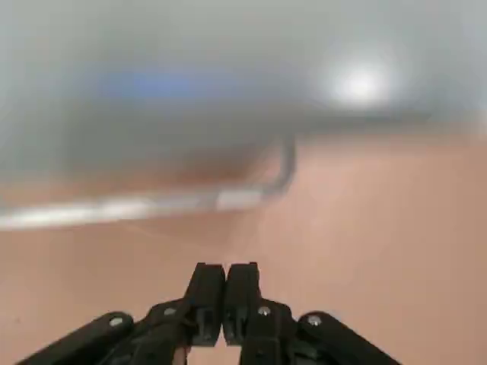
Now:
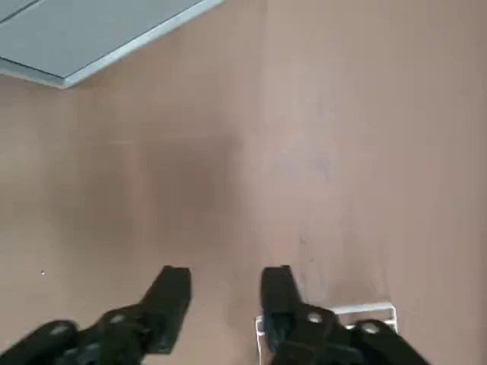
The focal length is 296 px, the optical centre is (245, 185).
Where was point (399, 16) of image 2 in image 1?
[475, 217]
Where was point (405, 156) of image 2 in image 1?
[425, 351]
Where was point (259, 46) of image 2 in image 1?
[316, 192]
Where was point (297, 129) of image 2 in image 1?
[325, 286]
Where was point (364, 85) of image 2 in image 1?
[410, 269]
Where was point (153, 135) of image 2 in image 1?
[174, 237]
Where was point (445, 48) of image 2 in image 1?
out of view
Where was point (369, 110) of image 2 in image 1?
[405, 295]
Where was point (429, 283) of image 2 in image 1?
out of view
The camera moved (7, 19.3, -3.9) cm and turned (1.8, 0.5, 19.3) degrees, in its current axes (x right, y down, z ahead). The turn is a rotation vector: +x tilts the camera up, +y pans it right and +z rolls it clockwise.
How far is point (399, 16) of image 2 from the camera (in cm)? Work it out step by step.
Match in image 1: (475, 217)
Lens distortion: small
Corrected for the turn = (475, 217) rotated by (-1.8, -0.5, -19.3) degrees = (470, 149)
Shift in y = 149 − 16 = 133 px
Pixels from centre = 149 − 185 = -36 px
Depth = (focal length × move down − pixels from centre × move ahead) / shift = (296 × 19.3 − (-36) × (-3.9)) / 133 = (5712.8 − 140.4) / 133 = 5572.4 / 133 = 41.9 cm
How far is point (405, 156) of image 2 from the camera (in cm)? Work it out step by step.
Match in image 1: (425, 351)
Lens distortion: small
Corrected for the turn = (425, 351) rotated by (-1.8, -0.5, -19.3) degrees = (471, 293)
Shift in y = 293 − 156 = 137 px
Pixels from centre = 293 − 185 = 108 px
Depth = (focal length × move down − pixels from centre × move ahead) / shift = (296 × 19.3 − 108 × (-3.9)) / 137 = (5712.8 − (-421.2)) / 137 = 6134 / 137 = 44.8 cm
